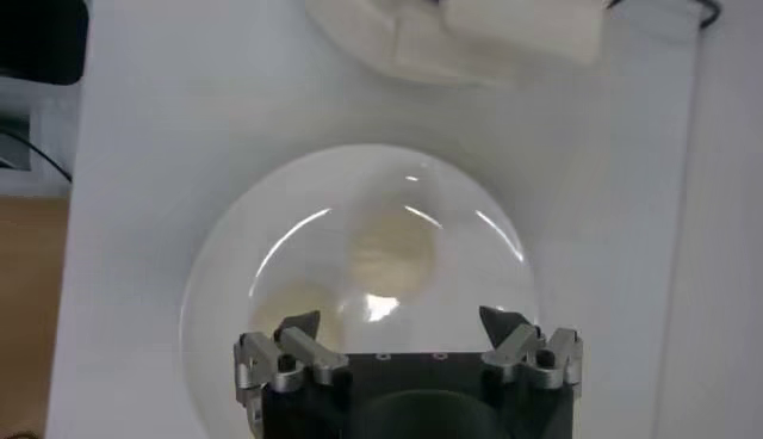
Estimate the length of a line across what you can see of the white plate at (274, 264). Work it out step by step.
True size: about 28.9 cm
Edges: (182, 331), (502, 213)
Apparent size = sqrt((502 - 182)^2 + (331 - 213)^2) = 341 px
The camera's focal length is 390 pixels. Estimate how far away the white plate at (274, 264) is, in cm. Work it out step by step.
Depth = focal length * true size / apparent size = 390 * 28.9 / 341 = 33.1 cm
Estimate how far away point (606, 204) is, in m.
0.414
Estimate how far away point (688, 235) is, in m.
0.432
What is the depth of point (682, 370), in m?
0.433
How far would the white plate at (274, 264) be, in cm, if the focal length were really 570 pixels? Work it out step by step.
Depth = focal length * true size / apparent size = 570 * 28.9 / 341 = 48.3 cm
